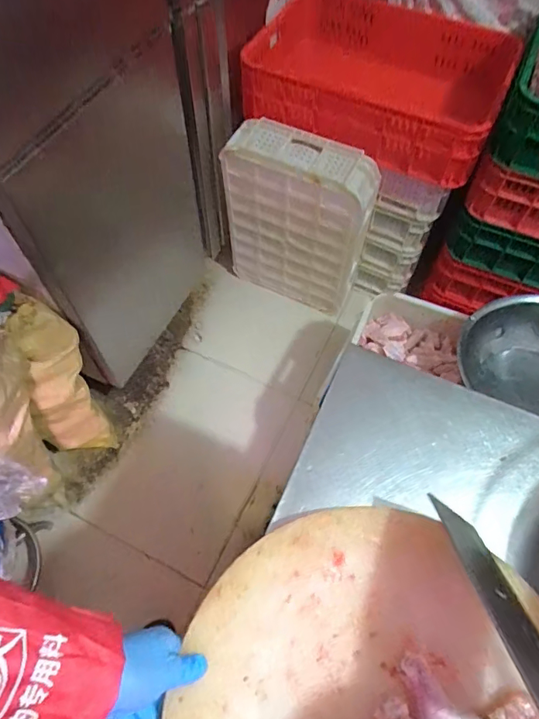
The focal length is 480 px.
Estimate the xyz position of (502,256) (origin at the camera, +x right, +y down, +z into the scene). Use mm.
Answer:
(635, -280, 1300)

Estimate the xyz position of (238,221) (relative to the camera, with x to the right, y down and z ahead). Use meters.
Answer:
(-0.094, -0.426, 1.469)

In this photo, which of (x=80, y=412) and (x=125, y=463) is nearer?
(x=80, y=412)

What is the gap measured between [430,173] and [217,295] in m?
0.78

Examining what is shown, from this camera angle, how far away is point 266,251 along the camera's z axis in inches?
59.62

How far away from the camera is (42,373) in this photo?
1.03 meters

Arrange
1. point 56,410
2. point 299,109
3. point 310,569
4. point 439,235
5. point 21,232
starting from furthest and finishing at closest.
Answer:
point 439,235
point 299,109
point 56,410
point 21,232
point 310,569

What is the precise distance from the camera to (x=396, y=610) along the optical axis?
19.21 inches

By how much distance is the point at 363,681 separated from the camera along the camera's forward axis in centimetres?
46.2

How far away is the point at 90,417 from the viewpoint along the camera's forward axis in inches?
48.01

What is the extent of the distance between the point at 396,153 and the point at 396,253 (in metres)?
0.34

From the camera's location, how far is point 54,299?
1009 millimetres

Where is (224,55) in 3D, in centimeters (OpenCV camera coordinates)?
(-12.3, -83.9, 131.5)

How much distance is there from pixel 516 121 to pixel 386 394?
2.477 feet

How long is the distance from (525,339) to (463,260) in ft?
1.12

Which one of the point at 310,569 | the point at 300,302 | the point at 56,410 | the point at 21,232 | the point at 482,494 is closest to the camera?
the point at 310,569

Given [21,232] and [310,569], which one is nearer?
[310,569]

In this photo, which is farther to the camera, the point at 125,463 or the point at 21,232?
the point at 125,463

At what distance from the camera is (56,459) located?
1.35 m

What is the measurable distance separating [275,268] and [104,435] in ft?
2.41

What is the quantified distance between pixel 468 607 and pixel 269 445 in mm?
987

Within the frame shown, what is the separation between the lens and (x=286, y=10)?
1422 mm

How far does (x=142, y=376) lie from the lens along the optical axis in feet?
5.02
